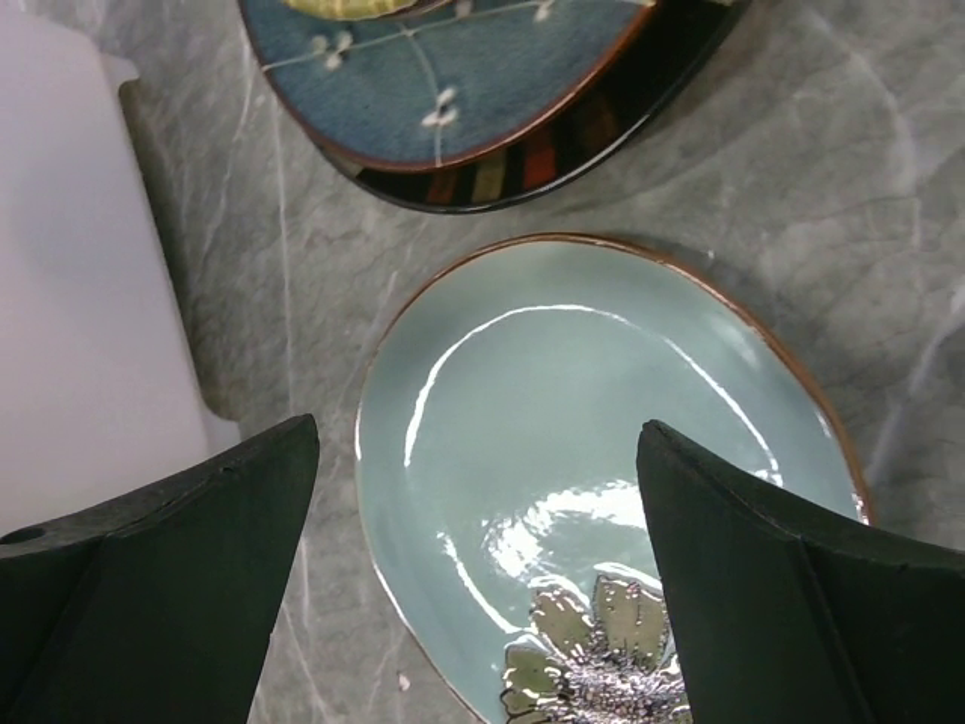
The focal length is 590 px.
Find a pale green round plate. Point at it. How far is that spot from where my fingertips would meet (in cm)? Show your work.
Where the fingertips would meet: pixel (472, 432), depth ≈ 14.9 cm
Pale green round plate: pixel (520, 373), depth ≈ 22.9 cm
Ahead = object depth − fingertip depth = 22.9 − 14.9 = 8.0 cm
Right of the fingertips ≈ 1.6 cm
Down from the fingertips ≈ -1.3 cm
Straight-line distance = √(ahead² + right² + down²) = √(8.0² + 1.6² + (-1.3)²) = 8.3 cm
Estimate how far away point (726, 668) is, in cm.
9.1
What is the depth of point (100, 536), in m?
0.07
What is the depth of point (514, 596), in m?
0.24
